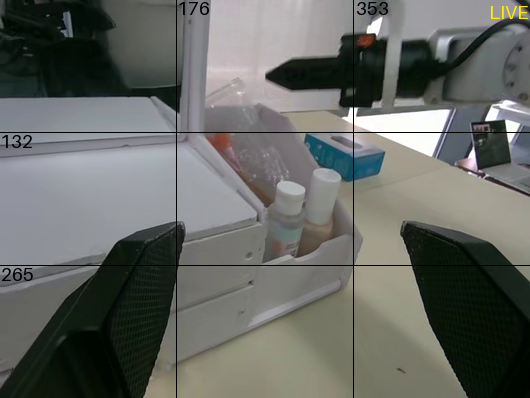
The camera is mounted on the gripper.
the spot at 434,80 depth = 11.4 inches
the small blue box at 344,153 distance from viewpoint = 21.2 inches
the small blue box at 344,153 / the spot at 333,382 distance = 14.7 inches
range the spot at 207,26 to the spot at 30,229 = 7.0 inches
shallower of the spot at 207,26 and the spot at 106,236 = the spot at 106,236
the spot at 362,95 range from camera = 11.8 inches
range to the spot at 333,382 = 9.4 inches
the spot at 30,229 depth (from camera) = 6.8 inches
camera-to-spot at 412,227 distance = 3.8 inches
